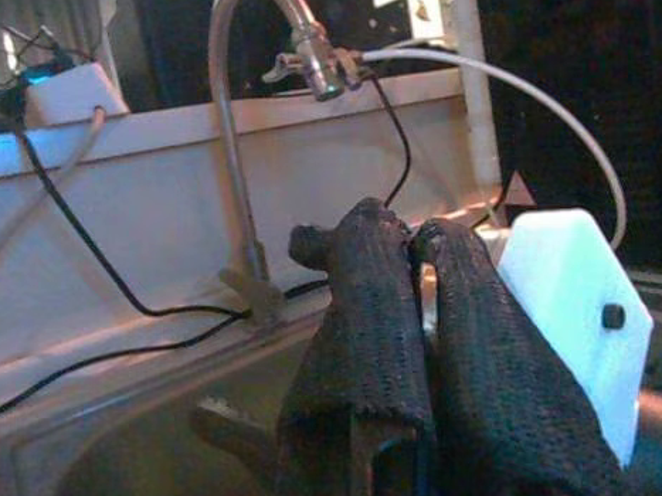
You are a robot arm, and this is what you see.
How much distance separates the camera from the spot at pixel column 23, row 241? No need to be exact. 50 cm
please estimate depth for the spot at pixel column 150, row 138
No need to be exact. 54 cm
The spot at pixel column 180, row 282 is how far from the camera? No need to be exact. 59 cm
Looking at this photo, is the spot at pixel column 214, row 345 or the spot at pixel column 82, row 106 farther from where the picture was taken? the spot at pixel column 214, row 345
